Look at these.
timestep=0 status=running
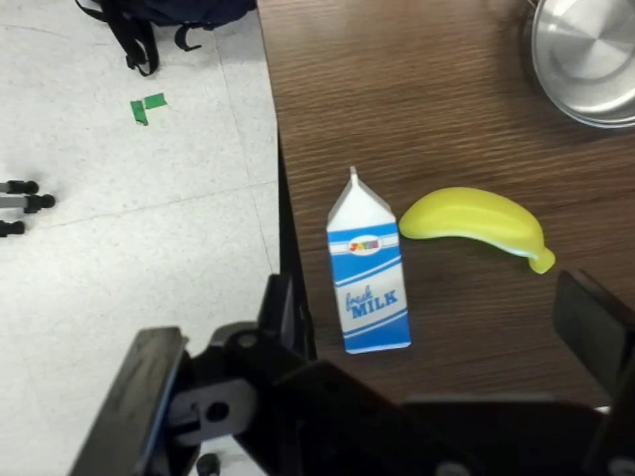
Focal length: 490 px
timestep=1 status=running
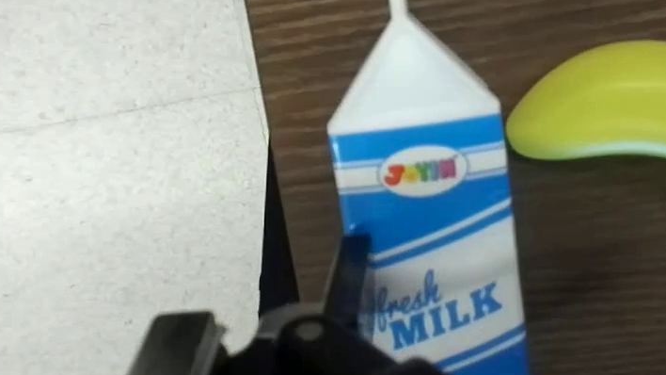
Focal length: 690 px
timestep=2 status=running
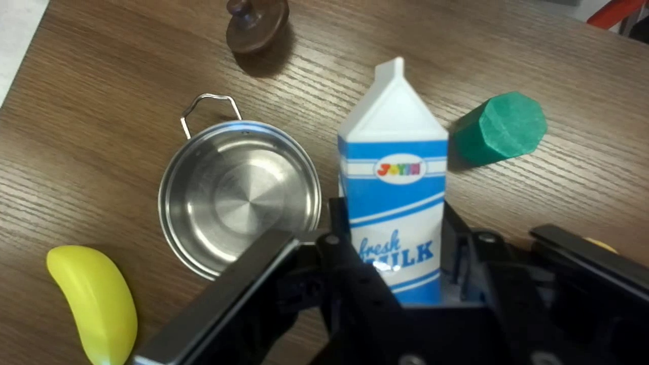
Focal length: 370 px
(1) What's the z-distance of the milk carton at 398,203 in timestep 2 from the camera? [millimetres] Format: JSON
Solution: {"estimate_mm": 149}
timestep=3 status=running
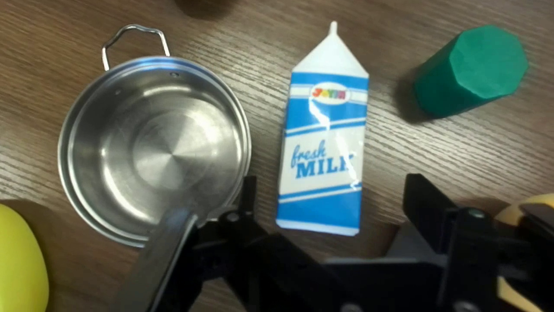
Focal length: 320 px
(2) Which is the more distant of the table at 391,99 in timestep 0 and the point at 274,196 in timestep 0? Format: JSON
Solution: {"estimate": "point at 274,196 in timestep 0"}
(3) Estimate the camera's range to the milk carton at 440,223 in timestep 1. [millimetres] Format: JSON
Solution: {"estimate_mm": 157}
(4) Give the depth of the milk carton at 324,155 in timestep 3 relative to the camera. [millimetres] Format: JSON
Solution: {"estimate_mm": 136}
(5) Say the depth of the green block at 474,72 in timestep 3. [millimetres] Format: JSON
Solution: {"estimate_mm": 162}
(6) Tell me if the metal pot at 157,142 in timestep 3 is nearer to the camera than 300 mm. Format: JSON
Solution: {"estimate": true}
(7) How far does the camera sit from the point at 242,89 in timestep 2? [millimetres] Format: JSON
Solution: {"estimate_mm": 267}
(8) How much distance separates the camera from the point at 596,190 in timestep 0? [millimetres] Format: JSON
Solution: {"estimate_mm": 302}
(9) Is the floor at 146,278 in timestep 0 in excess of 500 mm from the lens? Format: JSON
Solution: {"estimate": true}
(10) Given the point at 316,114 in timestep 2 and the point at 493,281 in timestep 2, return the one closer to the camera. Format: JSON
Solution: {"estimate": "point at 493,281 in timestep 2"}
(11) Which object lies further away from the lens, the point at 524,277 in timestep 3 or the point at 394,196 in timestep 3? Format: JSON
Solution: {"estimate": "point at 394,196 in timestep 3"}
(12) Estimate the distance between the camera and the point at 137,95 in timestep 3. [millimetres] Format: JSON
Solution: {"estimate_mm": 186}
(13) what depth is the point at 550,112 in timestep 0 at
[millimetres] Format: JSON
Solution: {"estimate_mm": 292}
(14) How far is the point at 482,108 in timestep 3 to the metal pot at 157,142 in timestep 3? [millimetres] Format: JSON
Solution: {"estimate_mm": 205}
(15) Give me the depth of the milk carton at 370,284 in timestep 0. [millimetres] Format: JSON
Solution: {"estimate_mm": 274}
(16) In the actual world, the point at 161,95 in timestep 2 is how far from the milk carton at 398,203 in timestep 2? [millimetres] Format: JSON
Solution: {"estimate_mm": 202}
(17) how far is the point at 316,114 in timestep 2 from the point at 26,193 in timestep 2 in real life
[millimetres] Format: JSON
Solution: {"estimate_mm": 214}
